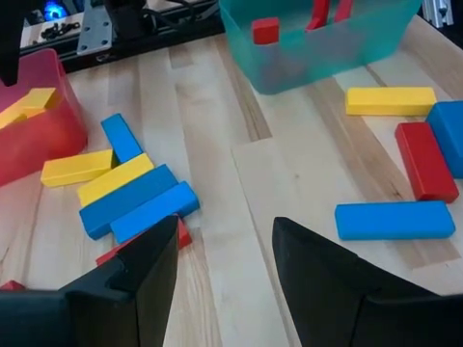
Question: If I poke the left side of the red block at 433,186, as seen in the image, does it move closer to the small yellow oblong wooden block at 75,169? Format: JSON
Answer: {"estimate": "no"}

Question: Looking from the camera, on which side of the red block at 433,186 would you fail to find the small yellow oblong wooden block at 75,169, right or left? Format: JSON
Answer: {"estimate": "right"}

